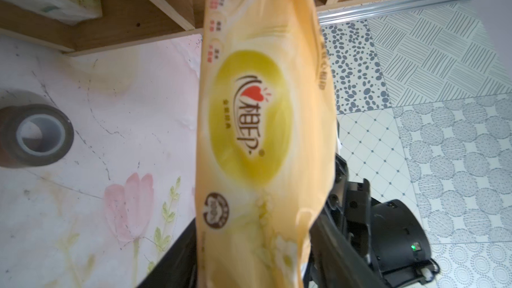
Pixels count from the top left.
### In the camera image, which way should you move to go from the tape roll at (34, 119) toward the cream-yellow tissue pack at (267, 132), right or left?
Right

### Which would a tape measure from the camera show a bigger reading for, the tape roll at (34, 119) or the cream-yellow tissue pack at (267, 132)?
The tape roll

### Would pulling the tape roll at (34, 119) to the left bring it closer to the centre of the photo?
No

